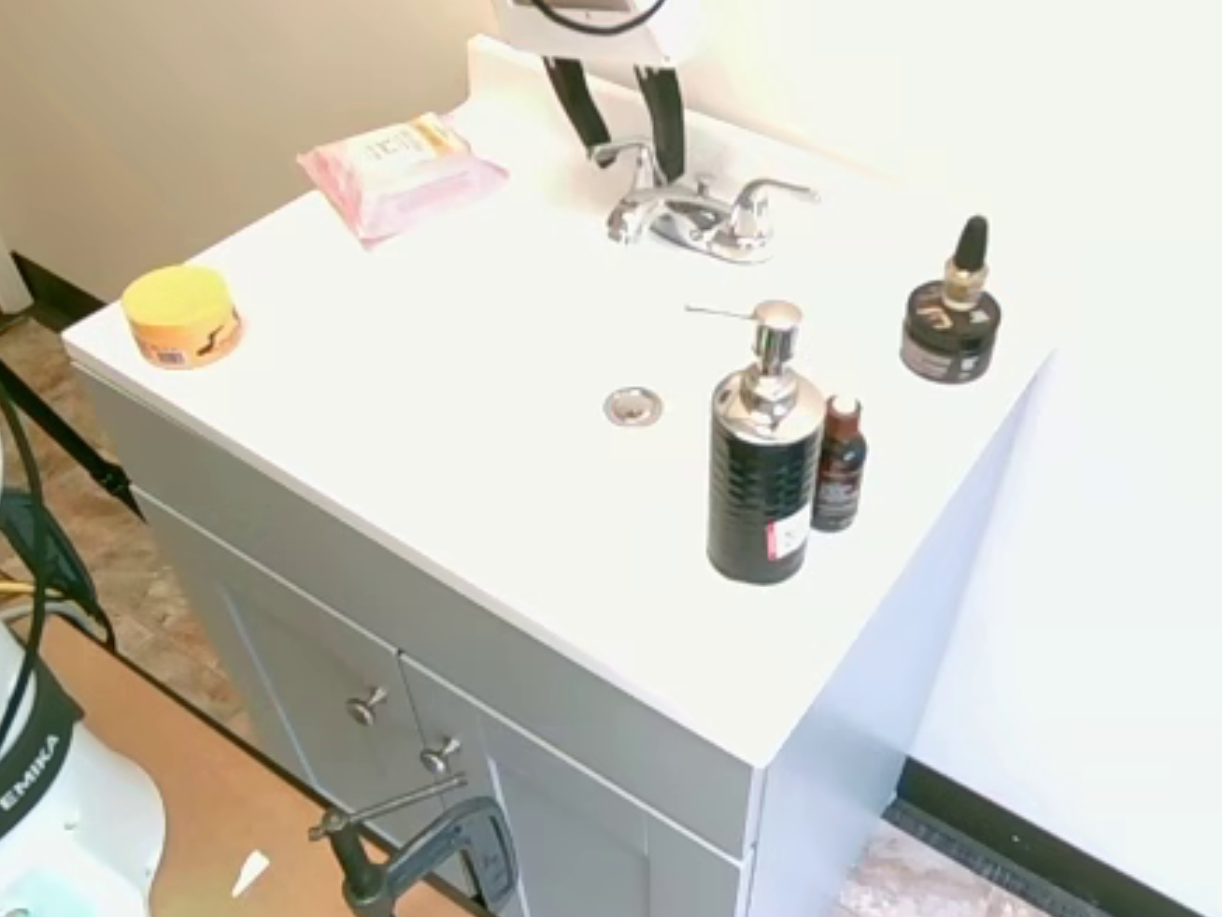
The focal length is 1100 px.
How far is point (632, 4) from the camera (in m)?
0.73
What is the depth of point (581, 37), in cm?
79.5
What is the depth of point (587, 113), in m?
0.87
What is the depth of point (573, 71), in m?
0.85
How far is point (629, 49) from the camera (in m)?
0.77
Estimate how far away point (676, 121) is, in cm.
81.6
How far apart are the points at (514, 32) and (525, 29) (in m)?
0.02
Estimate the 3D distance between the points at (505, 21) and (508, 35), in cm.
1.2
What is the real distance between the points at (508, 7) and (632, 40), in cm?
13.8
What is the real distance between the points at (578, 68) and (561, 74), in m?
0.01
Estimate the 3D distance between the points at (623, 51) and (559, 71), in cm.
10.1
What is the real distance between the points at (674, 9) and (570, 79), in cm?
15.0
